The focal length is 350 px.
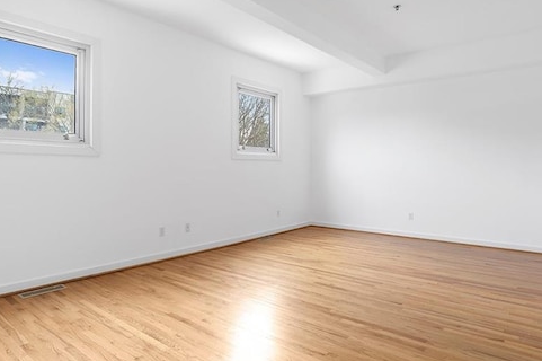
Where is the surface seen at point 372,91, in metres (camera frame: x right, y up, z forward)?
(1.76, 1.56, 6.17)

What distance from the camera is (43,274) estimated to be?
3190 mm

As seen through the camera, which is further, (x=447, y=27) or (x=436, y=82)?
(x=436, y=82)

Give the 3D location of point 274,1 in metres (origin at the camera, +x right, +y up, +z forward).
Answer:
(0.03, 1.69, 3.26)

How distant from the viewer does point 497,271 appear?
12.9ft

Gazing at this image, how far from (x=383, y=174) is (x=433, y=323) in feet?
12.4

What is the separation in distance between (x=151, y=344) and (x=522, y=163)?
5.11m

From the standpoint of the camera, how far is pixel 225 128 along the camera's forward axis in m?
5.07

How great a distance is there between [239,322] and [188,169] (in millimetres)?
2443

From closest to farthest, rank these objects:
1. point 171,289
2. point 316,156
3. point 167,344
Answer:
point 167,344 → point 171,289 → point 316,156

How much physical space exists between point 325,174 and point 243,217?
209cm

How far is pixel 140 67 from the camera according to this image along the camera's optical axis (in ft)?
12.9

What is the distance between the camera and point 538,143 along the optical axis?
15.8ft

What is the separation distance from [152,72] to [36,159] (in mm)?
1603

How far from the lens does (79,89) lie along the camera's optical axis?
11.5 ft

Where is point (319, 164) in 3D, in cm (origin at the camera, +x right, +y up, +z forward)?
(92, 33, 684)

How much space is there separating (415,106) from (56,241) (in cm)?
530

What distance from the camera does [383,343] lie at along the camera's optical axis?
2248 millimetres

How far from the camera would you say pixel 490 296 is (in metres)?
3.16

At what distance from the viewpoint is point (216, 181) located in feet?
16.2

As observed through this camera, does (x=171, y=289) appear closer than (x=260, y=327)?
No

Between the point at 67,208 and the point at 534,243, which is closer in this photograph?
the point at 67,208

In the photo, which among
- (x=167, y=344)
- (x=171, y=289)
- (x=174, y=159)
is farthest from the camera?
(x=174, y=159)
